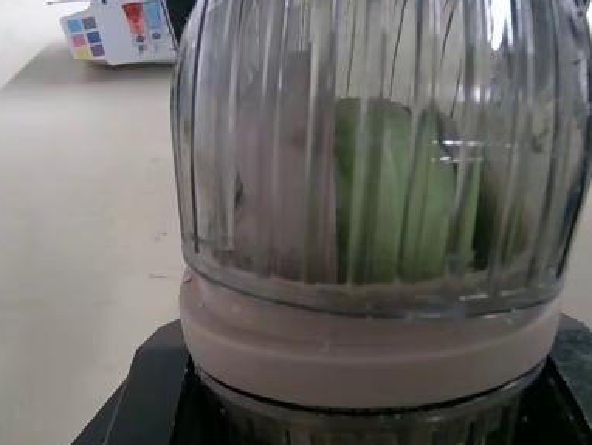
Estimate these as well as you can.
1. Can you tell how far the spot at pixel (x=296, y=425) is from the camera? Answer in metres.
That's 0.060 m.
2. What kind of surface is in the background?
It is a plain, pale, off-white surface.
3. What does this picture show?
It shows a close-up of a see-through ribbed container with a pinkish-beige band and something green visible through it.
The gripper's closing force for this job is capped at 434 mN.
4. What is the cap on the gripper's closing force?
434 mN
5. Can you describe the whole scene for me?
A clear, ribbed plastic container with a pinkish-beige band around it fills much of the view, and something green shows through its wall. Black parts sit on either side of it near the bottom of the picture. Behind it is a pale surface with a white, printed item at the top left.
6. What's the distance to the point at (x=112, y=20) from the camera position? Answer in metres.
0.303 m from the camera.
